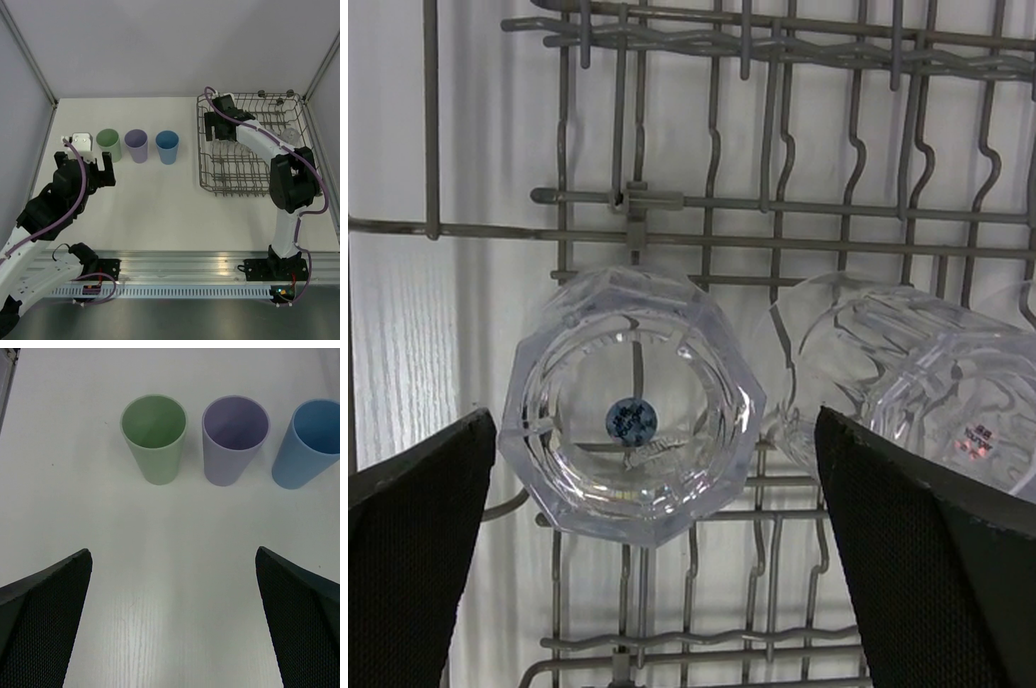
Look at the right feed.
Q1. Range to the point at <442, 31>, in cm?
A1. 20.3cm

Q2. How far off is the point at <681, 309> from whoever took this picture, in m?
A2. 0.135m

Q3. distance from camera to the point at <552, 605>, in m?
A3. 0.242m

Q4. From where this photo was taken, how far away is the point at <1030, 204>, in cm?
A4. 24.6cm

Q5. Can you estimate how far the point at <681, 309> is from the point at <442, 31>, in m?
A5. 0.157m

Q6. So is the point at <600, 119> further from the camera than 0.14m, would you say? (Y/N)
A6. Y

